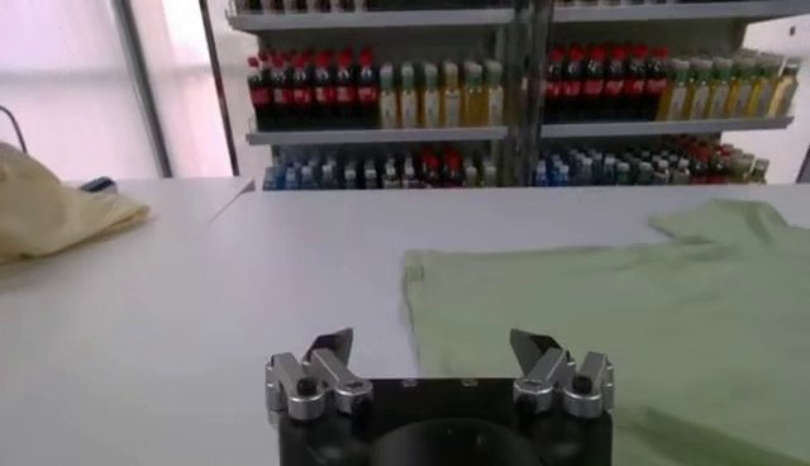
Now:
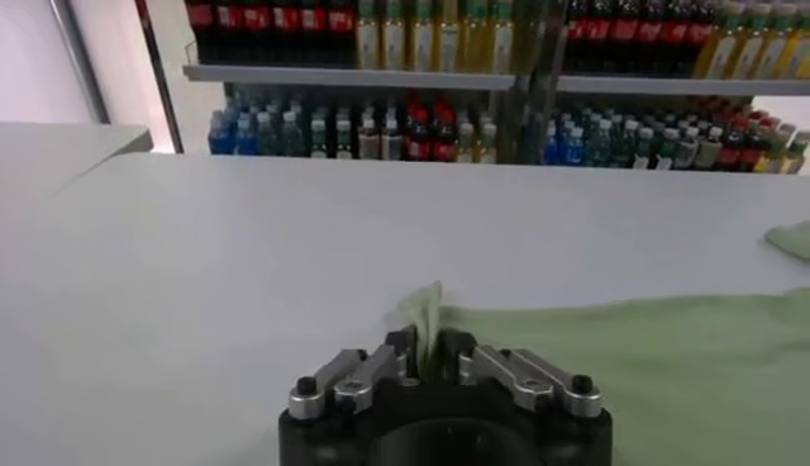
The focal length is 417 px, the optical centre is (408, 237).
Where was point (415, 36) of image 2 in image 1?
[425, 101]
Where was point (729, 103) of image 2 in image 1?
[696, 139]
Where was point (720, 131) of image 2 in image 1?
[687, 162]
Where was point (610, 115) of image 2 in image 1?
[592, 154]
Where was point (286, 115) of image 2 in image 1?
[324, 168]
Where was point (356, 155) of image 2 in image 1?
hidden
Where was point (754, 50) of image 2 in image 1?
[704, 96]
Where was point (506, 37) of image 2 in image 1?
[498, 98]
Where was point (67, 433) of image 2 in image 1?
[278, 300]
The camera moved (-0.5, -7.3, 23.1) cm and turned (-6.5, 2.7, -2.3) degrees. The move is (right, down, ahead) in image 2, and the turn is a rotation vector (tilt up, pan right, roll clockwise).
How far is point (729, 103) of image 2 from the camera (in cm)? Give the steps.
Same point in image 1: (696, 139)
Lens distortion: small
Corrected for the turn = (696, 139) rotated by (6.5, -2.7, 2.3) degrees = (681, 103)
Disparity in x = 681 - 729 = -48 px
Pixels from centre = 681 - 408 = 273 px
Depth = (focal length × move right - pixels from centre × move ahead) / disparity = (417 × (-0.5) - 273 × 23.1) / (-48) = (-208.5 - 6306.3) / (-48) = -6514.8 / (-48) = 135.7 cm
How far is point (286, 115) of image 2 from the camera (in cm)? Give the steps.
Same point in image 1: (324, 168)
Lens distortion: small
Corrected for the turn = (324, 168) rotated by (6.5, -2.7, 2.3) degrees = (305, 113)
Disparity in x = 305 - 286 = 19 px
Pixels from centre = 305 - 408 = -103 px
Depth = (focal length × move right - pixels from centre × move ahead) / disparity = (417 × (-0.5) - (-103) × 23.1) / 19 = (-208.5 - (-2379.3)) / 19 = 2170.8 / 19 = 114.3 cm
